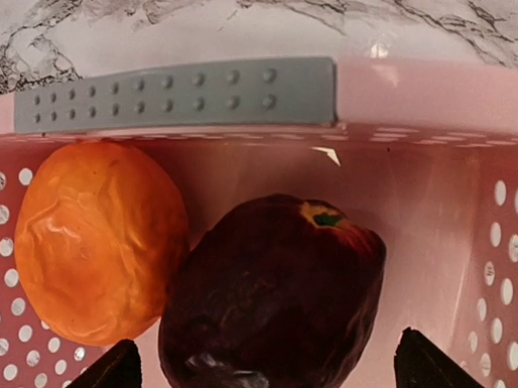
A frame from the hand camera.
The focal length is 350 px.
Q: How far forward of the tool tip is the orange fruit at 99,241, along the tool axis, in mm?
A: About 25 mm.
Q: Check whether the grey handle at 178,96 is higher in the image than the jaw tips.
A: Yes.
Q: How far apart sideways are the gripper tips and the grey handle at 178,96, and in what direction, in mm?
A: 16 mm to the left.
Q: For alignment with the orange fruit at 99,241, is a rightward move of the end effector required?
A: No.
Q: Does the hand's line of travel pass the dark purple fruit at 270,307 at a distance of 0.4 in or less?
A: No.
